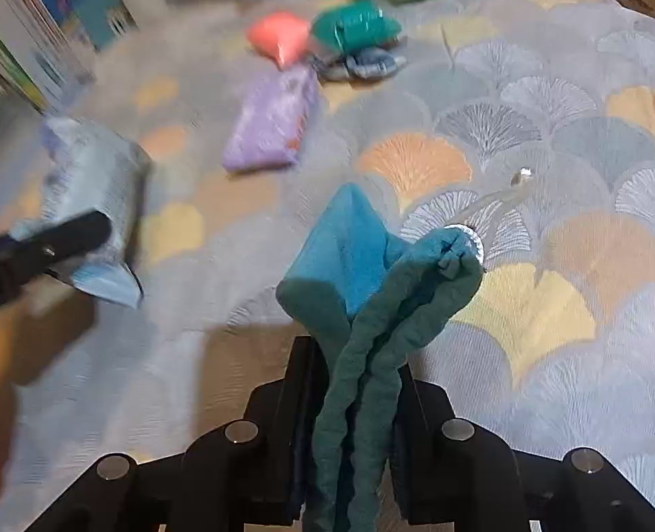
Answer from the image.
Query: the depth at point x=617, y=440 in meters?
Result: 0.115 metres.
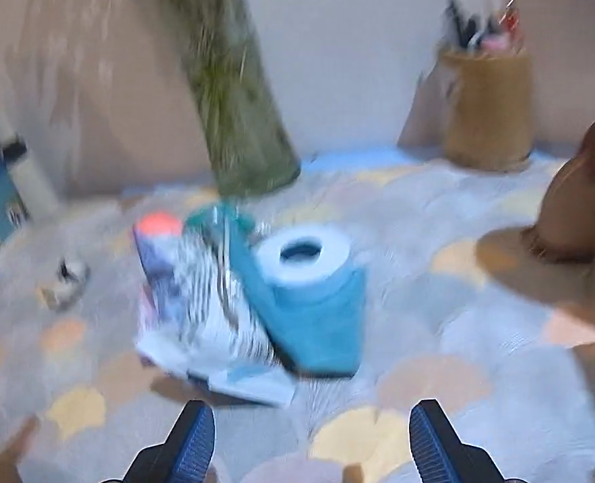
Query: the depth at point x=317, y=290 in meters?
Result: 0.263 metres.
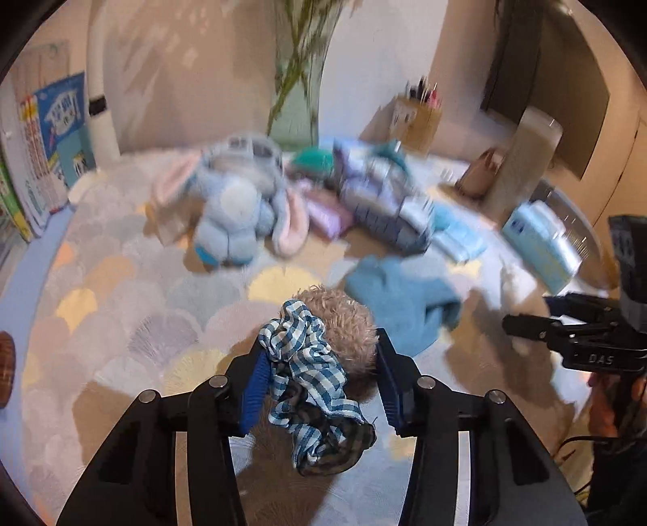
Query: the depth at point x=327, y=158 in meters?
Result: 0.274 metres.
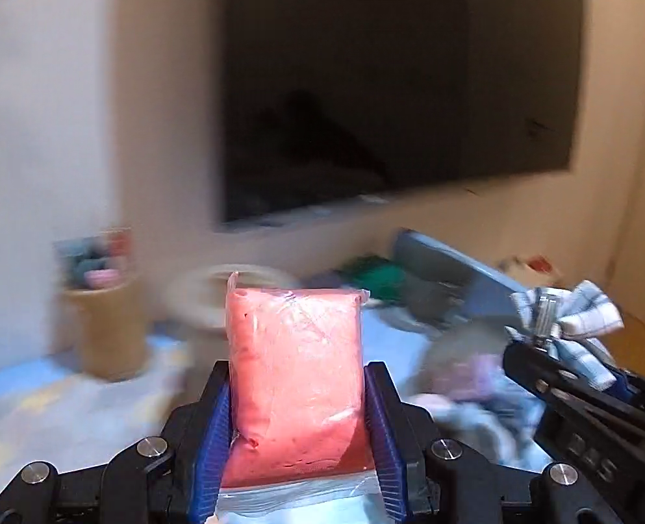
Query: the depth at point x=404, y=317 in meters?
Result: 0.566 metres.
